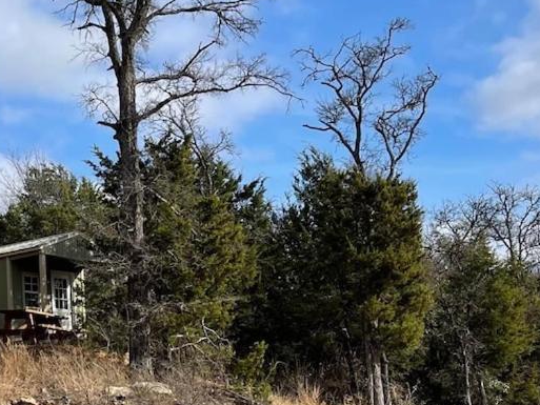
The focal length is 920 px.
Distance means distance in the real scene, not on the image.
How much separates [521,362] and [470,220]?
789cm

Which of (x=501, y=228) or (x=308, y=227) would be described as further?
(x=501, y=228)

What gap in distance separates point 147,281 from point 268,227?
328 inches

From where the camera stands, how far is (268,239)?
25.8m

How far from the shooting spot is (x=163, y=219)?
64.0 feet

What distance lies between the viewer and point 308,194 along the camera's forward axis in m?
25.6

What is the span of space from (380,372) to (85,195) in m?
15.9

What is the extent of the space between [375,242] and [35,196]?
995 inches

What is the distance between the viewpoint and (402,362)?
84.5 feet

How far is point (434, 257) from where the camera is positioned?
2975 cm

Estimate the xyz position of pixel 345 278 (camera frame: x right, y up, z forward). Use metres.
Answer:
(1.86, -1.84, 22.74)

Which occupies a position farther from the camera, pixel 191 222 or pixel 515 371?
pixel 515 371

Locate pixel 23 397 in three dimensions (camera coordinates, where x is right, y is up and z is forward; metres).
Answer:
(-3.41, -2.68, 12.89)

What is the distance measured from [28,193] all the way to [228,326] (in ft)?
85.7

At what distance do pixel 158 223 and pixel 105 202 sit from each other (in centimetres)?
409

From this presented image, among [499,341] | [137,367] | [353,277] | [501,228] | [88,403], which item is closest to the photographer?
[88,403]

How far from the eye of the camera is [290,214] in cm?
2568

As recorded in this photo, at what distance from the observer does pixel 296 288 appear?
24.1 metres

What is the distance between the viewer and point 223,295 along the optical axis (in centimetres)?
2127

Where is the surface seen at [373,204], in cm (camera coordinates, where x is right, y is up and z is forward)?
(260, -4, 2326)

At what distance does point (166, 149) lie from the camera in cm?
2298

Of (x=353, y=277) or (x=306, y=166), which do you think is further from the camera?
(x=306, y=166)

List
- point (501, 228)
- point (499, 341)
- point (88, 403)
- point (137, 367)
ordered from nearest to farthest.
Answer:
point (88, 403) < point (137, 367) < point (499, 341) < point (501, 228)
